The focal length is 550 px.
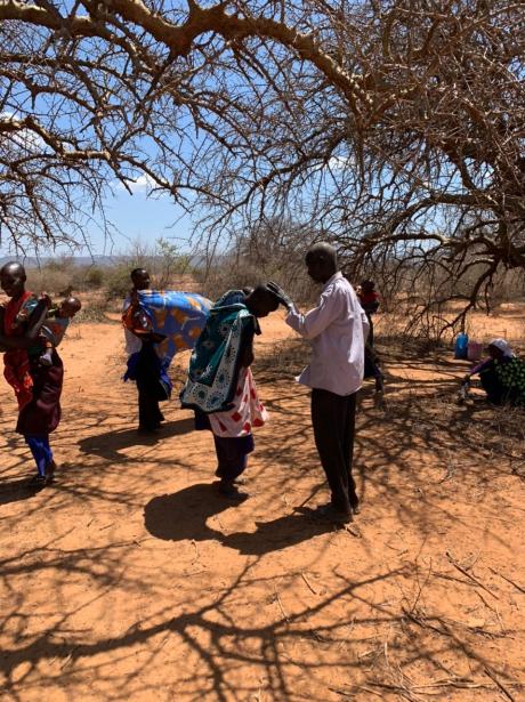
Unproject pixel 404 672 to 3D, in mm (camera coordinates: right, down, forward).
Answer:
(550, 1247, 2146)

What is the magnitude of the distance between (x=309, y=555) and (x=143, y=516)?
44.4 inches

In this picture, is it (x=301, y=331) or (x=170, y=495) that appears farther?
(x=170, y=495)

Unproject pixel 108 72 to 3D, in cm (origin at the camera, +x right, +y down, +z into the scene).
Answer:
(-123, -222, 443)

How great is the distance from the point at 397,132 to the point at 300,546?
366 cm

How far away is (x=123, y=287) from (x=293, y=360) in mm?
12818

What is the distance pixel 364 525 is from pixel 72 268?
29.7 metres

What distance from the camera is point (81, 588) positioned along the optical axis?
2.74 metres

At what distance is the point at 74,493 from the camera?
3855mm

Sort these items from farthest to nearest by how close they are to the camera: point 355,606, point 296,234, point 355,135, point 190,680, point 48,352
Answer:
point 296,234
point 355,135
point 48,352
point 355,606
point 190,680

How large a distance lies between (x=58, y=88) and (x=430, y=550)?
13.2 ft

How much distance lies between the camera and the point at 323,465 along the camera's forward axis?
10.8 feet

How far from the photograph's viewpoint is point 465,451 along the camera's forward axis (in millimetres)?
4527

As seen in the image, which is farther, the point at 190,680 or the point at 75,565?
the point at 75,565

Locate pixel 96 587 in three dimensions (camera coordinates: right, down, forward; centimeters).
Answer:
(-82, 117, 274)

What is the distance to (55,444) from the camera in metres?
4.94

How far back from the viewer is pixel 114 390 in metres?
7.10

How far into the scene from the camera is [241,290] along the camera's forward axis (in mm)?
3596

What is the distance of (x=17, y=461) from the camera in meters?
4.53

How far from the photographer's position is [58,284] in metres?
25.9

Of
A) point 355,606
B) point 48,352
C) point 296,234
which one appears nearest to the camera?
point 355,606

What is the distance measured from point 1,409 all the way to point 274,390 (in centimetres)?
320
